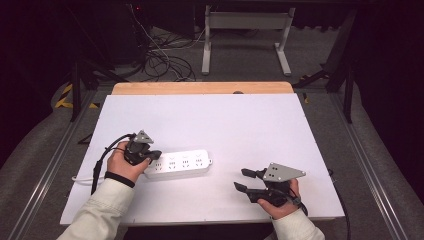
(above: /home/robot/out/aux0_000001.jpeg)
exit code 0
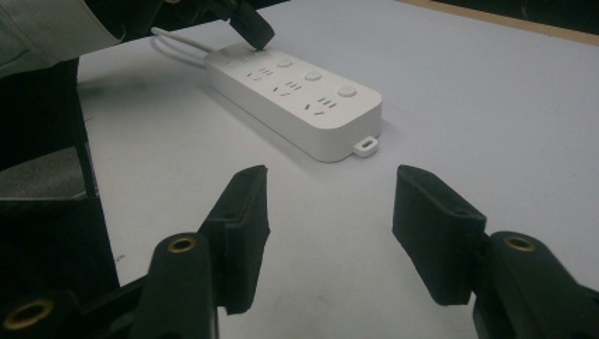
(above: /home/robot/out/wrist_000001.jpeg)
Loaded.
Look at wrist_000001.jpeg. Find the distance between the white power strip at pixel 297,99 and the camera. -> around 245 mm
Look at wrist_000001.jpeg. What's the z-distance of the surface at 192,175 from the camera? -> around 233 mm
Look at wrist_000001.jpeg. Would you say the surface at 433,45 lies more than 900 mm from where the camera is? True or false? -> false
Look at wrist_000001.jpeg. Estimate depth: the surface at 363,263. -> around 170 mm
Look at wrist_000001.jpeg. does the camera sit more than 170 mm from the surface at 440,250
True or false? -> false
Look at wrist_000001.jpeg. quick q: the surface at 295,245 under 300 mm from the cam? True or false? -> true
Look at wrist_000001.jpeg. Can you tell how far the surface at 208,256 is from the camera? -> around 67 mm
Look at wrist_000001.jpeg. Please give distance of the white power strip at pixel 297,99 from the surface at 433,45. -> around 238 mm
